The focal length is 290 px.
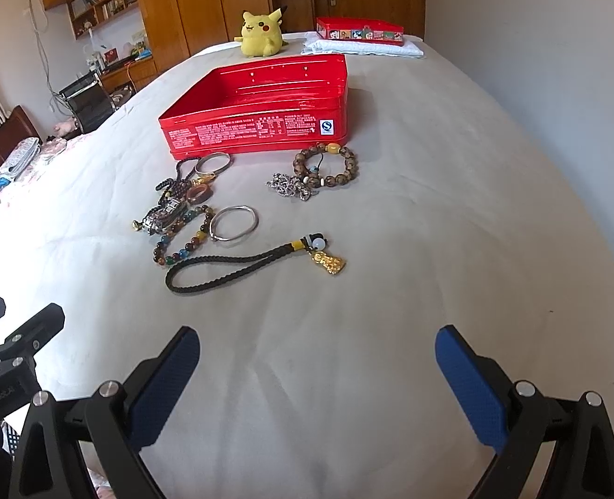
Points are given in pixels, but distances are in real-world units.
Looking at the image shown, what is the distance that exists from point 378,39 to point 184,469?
3.236 ft

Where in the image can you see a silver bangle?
(235,223)

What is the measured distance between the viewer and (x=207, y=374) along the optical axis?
174 mm

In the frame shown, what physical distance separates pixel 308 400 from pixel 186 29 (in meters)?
2.590

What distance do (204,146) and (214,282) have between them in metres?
0.214

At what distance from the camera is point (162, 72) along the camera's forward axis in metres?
1.937

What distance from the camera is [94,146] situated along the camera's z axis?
1.551ft

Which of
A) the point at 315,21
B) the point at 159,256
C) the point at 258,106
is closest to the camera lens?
the point at 159,256

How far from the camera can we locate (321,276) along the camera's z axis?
218 millimetres

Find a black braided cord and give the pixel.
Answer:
(233, 269)

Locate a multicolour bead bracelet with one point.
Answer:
[182, 238]

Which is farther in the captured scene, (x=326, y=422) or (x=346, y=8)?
(x=346, y=8)

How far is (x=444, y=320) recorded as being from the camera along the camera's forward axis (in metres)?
0.183

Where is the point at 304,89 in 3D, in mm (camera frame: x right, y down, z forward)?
(-7, -294, 467)

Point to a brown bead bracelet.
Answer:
(329, 163)

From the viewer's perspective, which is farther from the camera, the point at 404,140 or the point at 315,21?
the point at 315,21

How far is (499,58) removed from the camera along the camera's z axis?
3.195 ft

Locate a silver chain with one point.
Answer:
[289,187]

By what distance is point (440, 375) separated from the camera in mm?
159

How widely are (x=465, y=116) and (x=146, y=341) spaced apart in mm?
521

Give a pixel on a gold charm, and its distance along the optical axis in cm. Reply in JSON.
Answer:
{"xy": [329, 263], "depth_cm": 22.0}

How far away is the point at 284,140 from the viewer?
0.329 m

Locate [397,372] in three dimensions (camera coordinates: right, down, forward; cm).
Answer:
(5.7, 7.9, 16.4)
